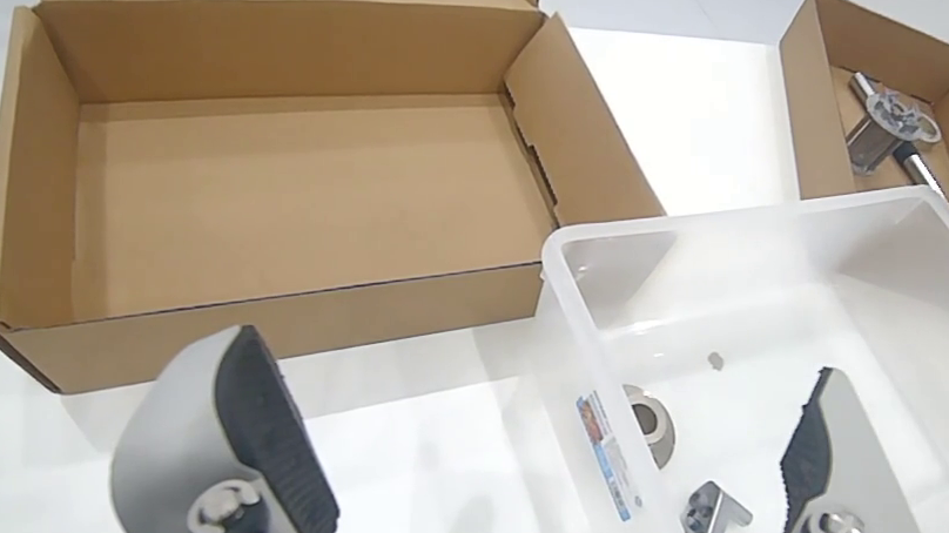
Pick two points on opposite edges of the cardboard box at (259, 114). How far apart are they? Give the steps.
Actual span ≈ 32.5 cm
Edge pixels: (1, 111), (612, 120)
Span in pixels = √((612 − 1)² + (120 − 111)²) = 611 px
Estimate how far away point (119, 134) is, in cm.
34.3
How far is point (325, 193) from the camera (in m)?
0.360
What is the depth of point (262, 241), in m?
0.334
